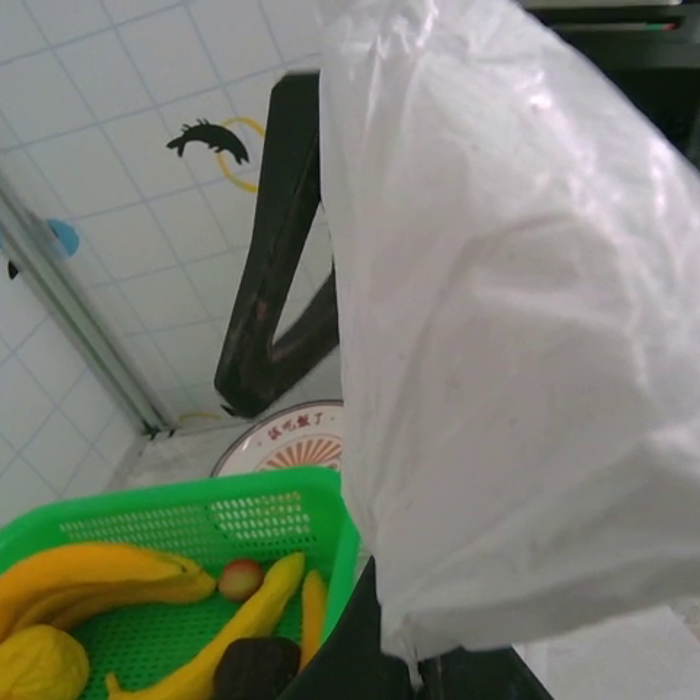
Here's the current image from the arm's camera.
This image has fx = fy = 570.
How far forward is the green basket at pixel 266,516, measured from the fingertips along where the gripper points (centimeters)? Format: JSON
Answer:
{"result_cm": 30.6}
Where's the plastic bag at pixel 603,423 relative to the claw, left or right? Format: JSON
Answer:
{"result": "right"}
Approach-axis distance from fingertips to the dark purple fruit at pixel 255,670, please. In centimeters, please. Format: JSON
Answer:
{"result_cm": 17.6}
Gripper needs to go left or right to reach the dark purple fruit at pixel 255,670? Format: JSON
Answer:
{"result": "left"}
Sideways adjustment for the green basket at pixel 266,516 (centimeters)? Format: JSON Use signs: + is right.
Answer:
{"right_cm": -12.7}
